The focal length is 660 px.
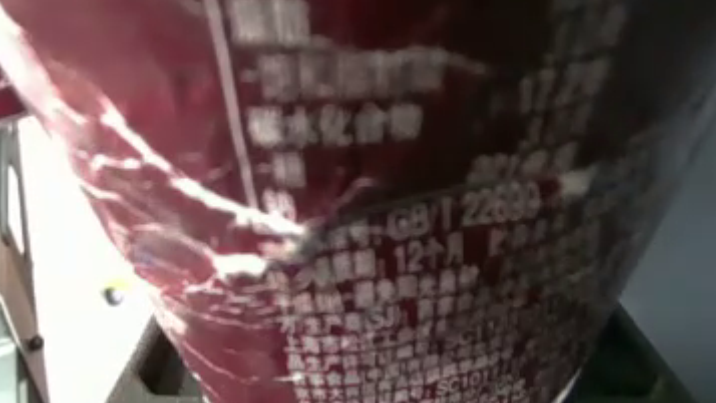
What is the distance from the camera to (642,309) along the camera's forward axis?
21.9 cm

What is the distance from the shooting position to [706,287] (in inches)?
8.76

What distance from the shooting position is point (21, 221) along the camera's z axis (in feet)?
1.395

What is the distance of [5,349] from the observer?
370 mm

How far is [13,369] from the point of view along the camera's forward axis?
1.183 feet
